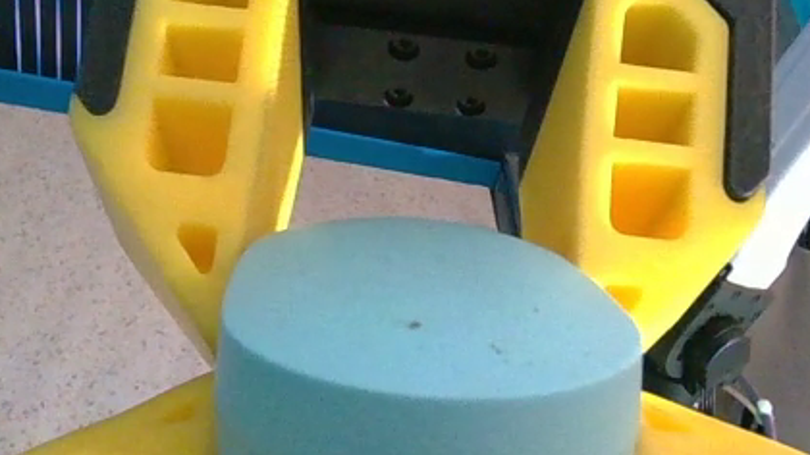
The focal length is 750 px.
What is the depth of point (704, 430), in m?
0.073
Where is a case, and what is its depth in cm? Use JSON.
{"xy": [431, 405], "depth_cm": 5.6}
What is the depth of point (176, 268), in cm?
9.0
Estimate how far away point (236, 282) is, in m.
0.073
